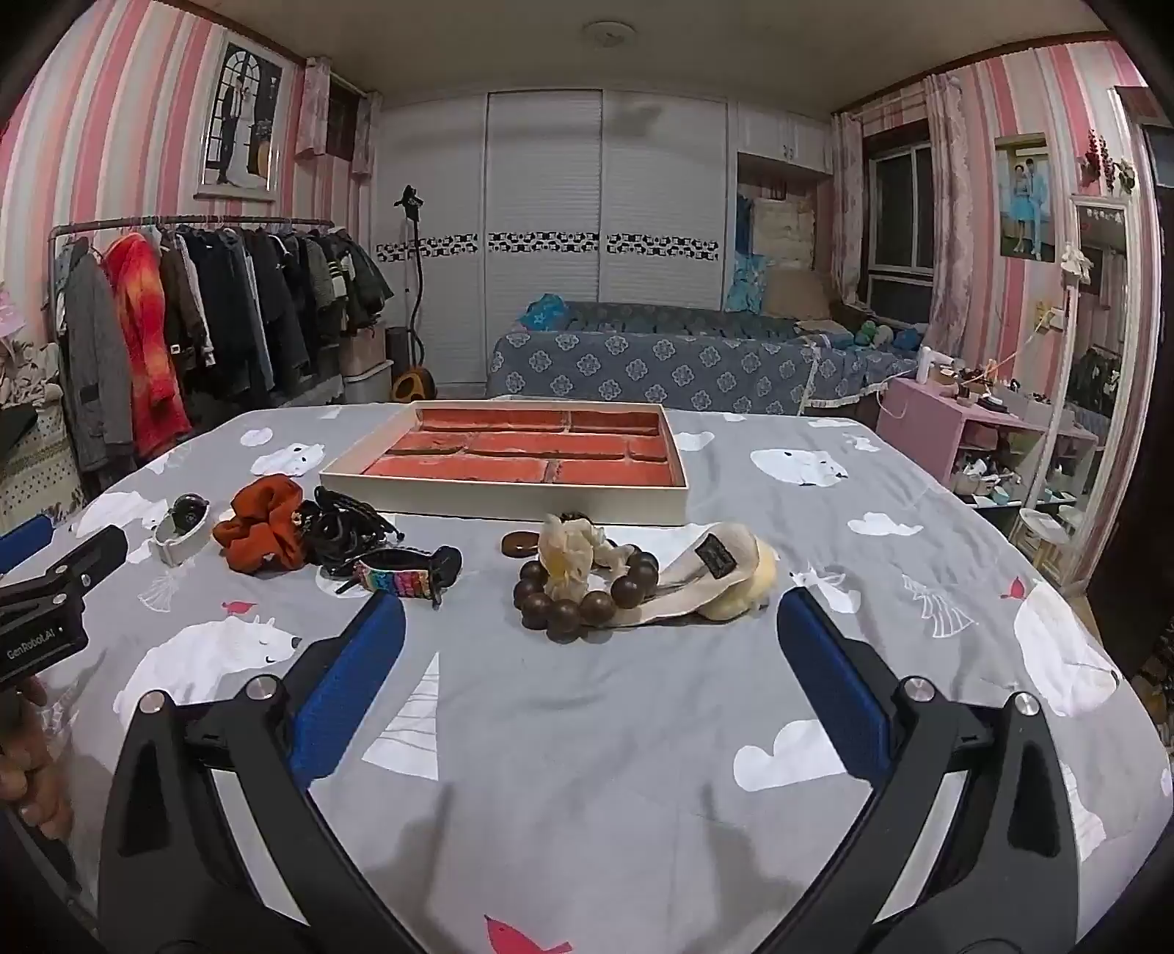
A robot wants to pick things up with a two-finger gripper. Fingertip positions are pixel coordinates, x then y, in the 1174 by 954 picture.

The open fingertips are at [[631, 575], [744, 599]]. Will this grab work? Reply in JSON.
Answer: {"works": false, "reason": "too_narrow"}

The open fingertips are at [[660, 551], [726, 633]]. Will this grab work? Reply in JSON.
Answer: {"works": true}

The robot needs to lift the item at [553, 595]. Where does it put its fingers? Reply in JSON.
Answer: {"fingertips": [[665, 556], [712, 626]]}

